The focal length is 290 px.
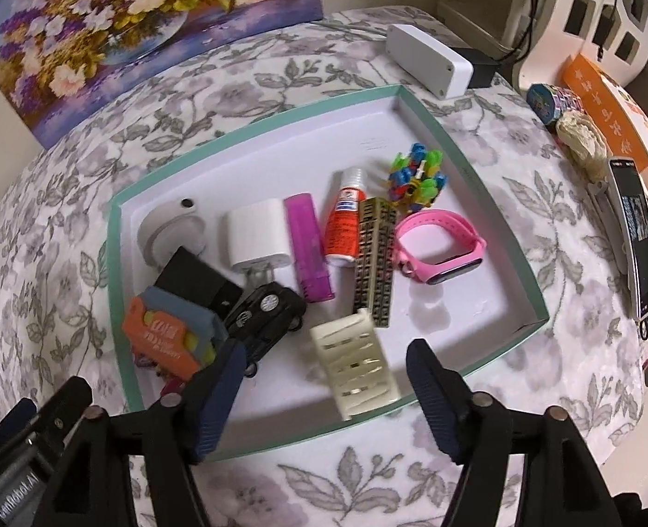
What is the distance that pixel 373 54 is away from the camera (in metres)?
0.278

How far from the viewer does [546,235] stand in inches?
7.41

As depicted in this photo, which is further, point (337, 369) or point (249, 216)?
point (249, 216)

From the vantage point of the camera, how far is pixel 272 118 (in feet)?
0.699

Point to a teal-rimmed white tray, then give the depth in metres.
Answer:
[325,144], 0.231 metres

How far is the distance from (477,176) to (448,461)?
0.661ft

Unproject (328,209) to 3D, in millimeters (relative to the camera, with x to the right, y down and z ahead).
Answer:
(4, -40, 209)

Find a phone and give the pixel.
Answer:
(640, 239)

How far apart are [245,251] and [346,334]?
0.085 meters

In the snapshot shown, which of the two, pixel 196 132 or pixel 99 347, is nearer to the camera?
pixel 99 347

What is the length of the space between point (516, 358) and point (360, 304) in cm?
12.4

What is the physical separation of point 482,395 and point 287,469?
0.484 feet

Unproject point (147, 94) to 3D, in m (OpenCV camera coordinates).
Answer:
(-0.260, -0.252, 0.307)

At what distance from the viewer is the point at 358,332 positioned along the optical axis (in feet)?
0.447

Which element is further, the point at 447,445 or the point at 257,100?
the point at 257,100

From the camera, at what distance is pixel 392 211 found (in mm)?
179

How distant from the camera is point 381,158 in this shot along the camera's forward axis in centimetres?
22.1

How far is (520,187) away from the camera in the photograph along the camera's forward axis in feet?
0.672

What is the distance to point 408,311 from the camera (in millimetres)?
180
